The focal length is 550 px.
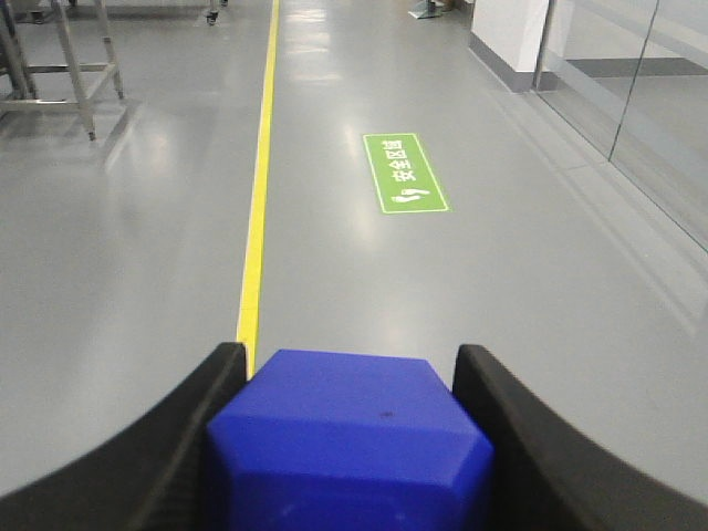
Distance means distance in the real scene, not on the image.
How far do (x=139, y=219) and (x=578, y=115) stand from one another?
214.9cm

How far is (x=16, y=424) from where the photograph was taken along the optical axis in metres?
1.303

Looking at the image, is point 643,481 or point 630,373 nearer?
point 643,481

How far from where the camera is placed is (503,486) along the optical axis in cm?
9.0

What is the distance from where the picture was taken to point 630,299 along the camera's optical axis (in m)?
1.729

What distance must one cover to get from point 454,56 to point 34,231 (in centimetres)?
291.9

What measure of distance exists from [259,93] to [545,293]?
2.131 m

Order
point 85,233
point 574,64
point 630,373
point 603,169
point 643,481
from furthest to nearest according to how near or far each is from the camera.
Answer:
point 574,64 > point 603,169 > point 85,233 > point 630,373 > point 643,481

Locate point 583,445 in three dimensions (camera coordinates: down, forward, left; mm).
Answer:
(31, 86, -36)

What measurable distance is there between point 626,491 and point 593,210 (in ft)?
7.542

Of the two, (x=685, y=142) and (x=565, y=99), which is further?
(x=565, y=99)

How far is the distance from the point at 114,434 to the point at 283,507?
54.18 inches

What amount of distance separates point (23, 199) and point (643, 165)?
2.515 meters

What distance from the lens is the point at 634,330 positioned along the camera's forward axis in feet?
5.303

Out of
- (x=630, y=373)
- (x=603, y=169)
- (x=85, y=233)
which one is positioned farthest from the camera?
(x=603, y=169)

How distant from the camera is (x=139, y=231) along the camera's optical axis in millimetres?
1994

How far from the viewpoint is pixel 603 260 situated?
1898 mm

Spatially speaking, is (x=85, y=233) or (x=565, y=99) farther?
(x=565, y=99)

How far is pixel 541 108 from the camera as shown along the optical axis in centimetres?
305.4

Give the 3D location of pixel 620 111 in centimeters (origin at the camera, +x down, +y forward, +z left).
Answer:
(-60.6, 245.4, -118.3)

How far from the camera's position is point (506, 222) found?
2.084 meters

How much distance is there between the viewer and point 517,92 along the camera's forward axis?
3.281 m

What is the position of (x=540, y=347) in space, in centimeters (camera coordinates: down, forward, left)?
(28.3, 154.9, -52.6)
